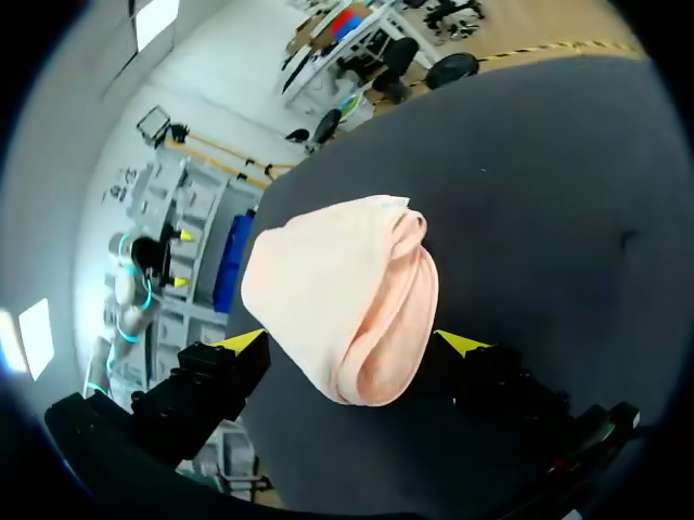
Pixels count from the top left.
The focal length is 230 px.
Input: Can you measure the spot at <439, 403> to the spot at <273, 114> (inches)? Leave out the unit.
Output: 106.8
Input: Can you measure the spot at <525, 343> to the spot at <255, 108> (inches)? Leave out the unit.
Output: 106.6
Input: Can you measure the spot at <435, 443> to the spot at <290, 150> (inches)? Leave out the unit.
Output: 103.1
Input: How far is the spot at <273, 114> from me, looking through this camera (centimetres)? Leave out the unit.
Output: 205.4
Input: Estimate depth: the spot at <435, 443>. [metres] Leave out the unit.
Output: 0.111
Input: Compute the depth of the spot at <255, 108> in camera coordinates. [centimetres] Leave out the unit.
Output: 192.2
